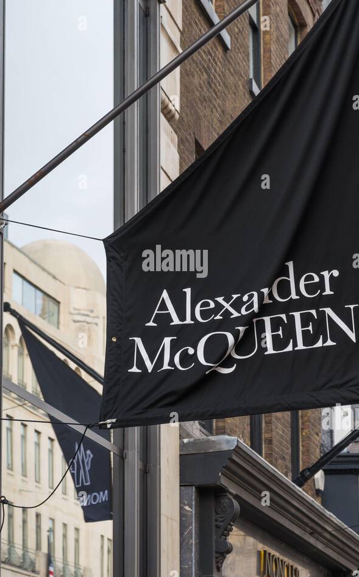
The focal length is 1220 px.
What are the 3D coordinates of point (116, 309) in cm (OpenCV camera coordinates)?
(-39, 13, 764)

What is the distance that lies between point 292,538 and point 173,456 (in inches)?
178

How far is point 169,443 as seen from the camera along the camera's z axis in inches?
447

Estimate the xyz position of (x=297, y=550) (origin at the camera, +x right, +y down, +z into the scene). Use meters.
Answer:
(1.56, 3.48, 16.20)

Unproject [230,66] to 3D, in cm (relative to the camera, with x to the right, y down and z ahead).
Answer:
(64, -279, 1536)

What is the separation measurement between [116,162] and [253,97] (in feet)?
19.6

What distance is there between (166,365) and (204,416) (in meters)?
0.45

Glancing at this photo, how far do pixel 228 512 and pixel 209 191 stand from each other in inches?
197

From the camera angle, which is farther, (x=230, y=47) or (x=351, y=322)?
(x=230, y=47)

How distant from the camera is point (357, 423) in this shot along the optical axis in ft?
73.5

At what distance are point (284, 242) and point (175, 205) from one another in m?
0.75

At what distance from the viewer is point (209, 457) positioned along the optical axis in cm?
1172

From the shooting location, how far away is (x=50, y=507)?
839 cm

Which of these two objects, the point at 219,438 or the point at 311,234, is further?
the point at 219,438

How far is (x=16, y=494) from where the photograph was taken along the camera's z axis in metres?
7.72

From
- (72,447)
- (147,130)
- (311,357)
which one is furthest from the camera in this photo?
(147,130)

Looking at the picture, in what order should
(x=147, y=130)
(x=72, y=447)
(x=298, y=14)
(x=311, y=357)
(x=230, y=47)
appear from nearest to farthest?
(x=311, y=357)
(x=72, y=447)
(x=147, y=130)
(x=230, y=47)
(x=298, y=14)

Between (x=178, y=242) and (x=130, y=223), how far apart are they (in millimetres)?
336

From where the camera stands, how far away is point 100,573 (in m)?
9.62

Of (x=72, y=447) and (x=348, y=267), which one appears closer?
(x=348, y=267)

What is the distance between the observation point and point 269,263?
743cm

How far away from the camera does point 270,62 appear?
17368 millimetres

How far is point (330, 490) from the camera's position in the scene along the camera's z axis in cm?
1933
